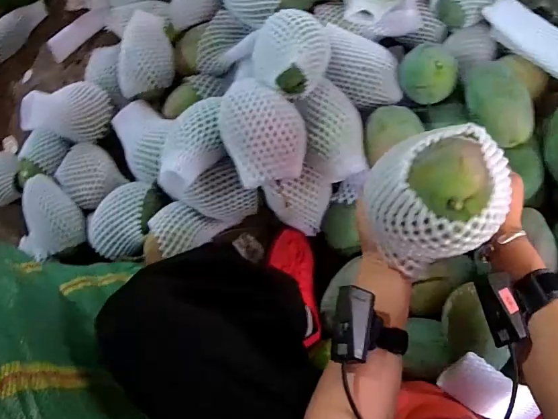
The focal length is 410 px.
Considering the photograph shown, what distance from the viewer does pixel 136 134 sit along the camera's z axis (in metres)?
0.759

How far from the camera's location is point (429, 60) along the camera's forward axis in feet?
1.954

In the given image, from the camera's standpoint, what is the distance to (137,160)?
750mm

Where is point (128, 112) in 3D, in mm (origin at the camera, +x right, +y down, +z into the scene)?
(-311, -196, 780)

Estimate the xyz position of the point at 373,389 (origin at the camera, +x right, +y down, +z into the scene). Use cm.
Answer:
(8.4, 17.0, 35.7)

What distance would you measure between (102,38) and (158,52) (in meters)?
0.328

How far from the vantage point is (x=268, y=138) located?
600mm

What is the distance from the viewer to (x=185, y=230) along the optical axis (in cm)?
70.9

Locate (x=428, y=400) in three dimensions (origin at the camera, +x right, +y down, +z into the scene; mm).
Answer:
(226, 302, 569)

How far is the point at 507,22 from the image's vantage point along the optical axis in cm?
58.9

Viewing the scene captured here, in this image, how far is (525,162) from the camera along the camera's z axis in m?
0.606

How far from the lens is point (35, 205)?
696 millimetres

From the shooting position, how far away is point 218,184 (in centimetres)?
69.4
